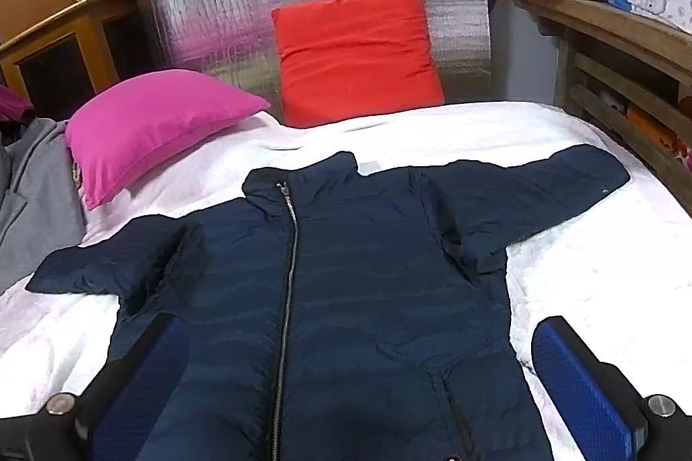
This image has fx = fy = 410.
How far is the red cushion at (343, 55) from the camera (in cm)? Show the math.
Real span ≈ 39.1 cm
Opposite edges: (280, 67), (429, 41)
Span in pixels = sqrt((429 - 280)^2 + (67 - 41)^2) = 151 px
Distance = focal length * real span / span in pixels = 410 * 39.1 / 151 = 106.2 cm
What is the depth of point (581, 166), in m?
0.585
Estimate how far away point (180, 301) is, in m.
0.503
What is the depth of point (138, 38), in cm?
109.0
